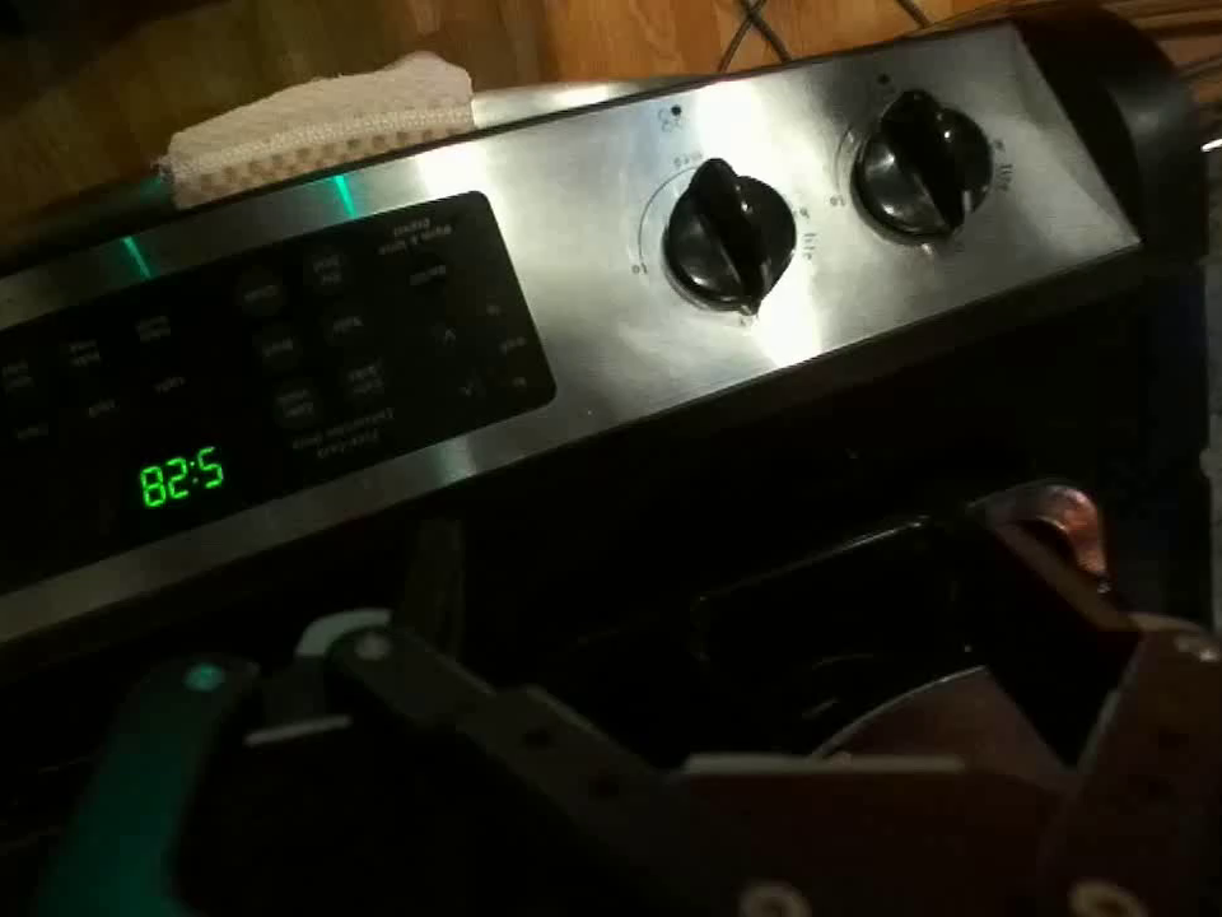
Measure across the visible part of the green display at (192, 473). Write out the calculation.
Actual size ≈ 2.9 cm
Edge pixels: (142, 490), (221, 465)
Apparent size = √((221 − 142)² + (490 − 465)²) = 83 px
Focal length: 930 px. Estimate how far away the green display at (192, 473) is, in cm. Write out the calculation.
Depth = focal length × actual size / apparent size = 930 × 2.9 / 83 = 32.5 cm
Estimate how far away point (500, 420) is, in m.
0.329
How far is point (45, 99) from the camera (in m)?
1.059
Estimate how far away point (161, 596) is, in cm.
32.3
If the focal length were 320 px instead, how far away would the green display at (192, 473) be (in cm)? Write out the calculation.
Depth = focal length × actual size / apparent size = 320 × 2.9 / 83 = 11.2 cm
